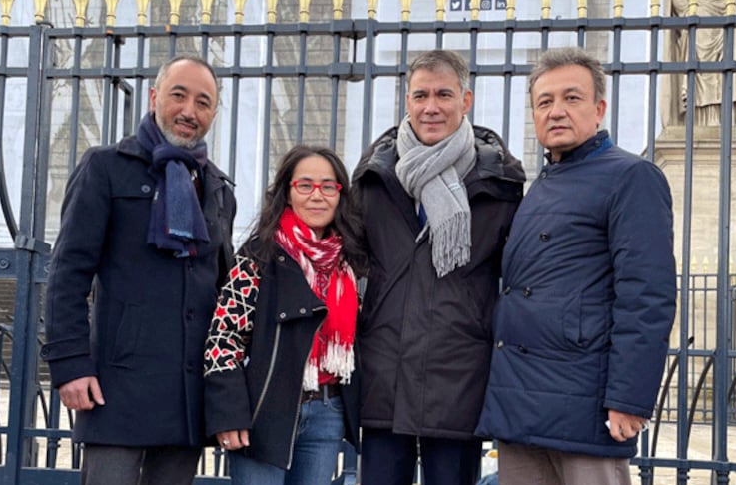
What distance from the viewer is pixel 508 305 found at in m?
2.77

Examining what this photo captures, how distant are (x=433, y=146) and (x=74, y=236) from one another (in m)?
1.17

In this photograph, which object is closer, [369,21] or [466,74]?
[466,74]

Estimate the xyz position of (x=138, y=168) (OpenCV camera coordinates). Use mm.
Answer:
(-744, -241, 2911)

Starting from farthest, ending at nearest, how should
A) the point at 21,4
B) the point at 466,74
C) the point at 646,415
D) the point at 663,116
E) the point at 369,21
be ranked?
the point at 21,4 > the point at 663,116 > the point at 369,21 > the point at 466,74 > the point at 646,415

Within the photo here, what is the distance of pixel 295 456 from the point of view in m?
2.84

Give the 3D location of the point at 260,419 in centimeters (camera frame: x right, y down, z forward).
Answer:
(-33, 54, 274)

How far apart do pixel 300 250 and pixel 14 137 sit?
17.4m

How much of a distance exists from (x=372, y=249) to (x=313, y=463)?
2.34ft

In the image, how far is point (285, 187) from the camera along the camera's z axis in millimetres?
2956

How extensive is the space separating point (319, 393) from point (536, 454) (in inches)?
27.5

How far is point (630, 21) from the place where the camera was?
13.8ft

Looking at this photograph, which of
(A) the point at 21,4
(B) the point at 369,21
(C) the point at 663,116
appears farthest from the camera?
(A) the point at 21,4

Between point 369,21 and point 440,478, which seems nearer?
point 440,478

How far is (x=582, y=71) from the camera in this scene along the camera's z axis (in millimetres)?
2752

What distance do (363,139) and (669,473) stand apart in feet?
10.6

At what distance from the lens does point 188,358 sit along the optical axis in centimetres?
284

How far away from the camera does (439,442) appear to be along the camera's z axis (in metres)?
2.84

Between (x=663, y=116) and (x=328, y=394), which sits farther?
(x=663, y=116)

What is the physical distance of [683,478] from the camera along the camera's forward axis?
4104 millimetres

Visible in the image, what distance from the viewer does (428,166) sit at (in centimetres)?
286

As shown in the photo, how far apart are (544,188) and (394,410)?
2.76 feet

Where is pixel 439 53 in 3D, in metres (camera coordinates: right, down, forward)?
(0.24, -0.63, 2.99)
